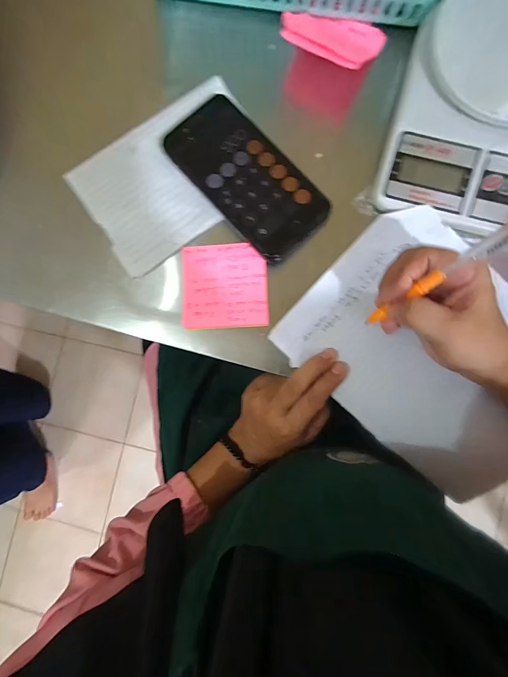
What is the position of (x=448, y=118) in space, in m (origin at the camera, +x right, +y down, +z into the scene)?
(0.161, -0.182, 0.256)

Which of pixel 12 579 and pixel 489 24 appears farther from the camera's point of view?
pixel 12 579

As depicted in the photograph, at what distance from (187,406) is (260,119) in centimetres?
37.8

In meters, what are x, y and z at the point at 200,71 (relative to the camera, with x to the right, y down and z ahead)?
(-0.059, -0.295, 0.341)

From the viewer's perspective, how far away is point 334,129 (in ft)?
1.11

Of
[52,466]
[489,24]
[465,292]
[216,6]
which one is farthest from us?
[52,466]

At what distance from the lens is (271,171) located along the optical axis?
28.3 cm

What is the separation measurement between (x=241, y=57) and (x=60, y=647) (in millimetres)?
520

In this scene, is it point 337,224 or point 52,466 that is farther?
point 52,466

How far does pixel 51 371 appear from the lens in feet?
3.46

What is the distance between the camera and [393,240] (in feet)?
0.90

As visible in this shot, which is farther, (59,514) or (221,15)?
(59,514)

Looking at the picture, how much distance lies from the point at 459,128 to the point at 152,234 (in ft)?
0.92

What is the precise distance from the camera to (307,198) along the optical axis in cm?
27.9

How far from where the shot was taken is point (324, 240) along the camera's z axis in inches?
15.27

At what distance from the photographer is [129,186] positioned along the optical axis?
29.3cm

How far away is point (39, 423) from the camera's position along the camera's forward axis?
104.7 centimetres

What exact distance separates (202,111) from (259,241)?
13.8 centimetres

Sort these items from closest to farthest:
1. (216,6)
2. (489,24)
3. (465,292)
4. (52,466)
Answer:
(465,292) < (489,24) < (216,6) < (52,466)

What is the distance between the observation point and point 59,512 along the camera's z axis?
1015mm

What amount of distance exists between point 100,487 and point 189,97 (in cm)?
111.2

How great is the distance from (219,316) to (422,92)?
254 millimetres

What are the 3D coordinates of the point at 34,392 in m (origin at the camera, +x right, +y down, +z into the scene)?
(-0.653, 0.160, 0.920)
